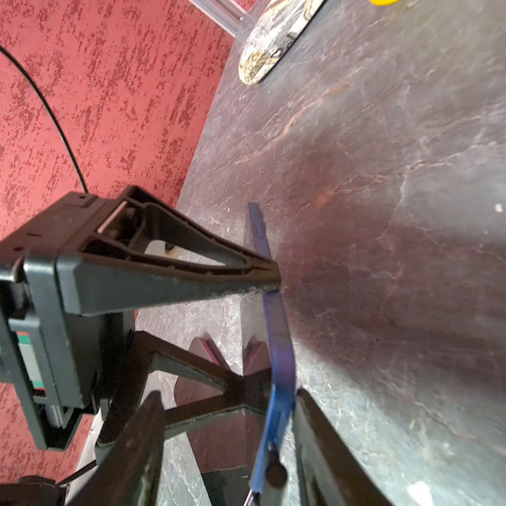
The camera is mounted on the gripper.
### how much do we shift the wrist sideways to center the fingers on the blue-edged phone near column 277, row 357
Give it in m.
0.017 metres right

